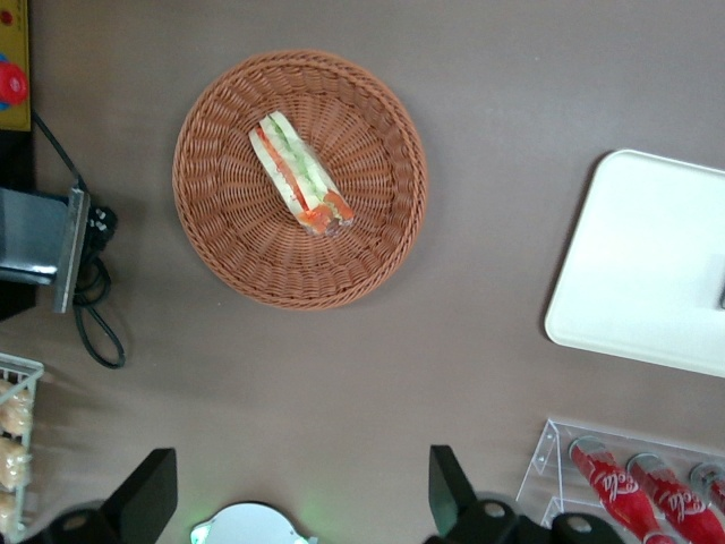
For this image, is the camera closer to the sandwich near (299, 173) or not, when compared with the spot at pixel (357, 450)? Yes.
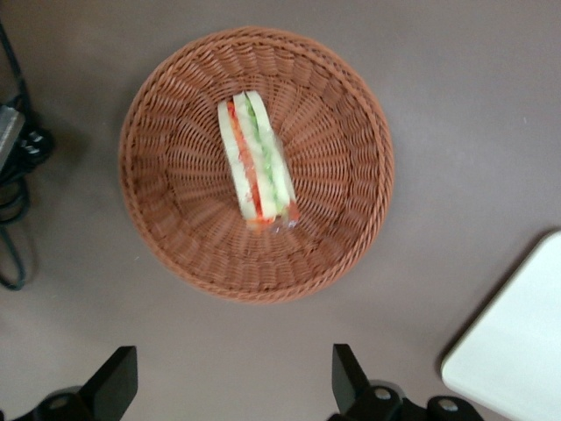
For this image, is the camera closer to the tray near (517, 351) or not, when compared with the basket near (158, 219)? No.
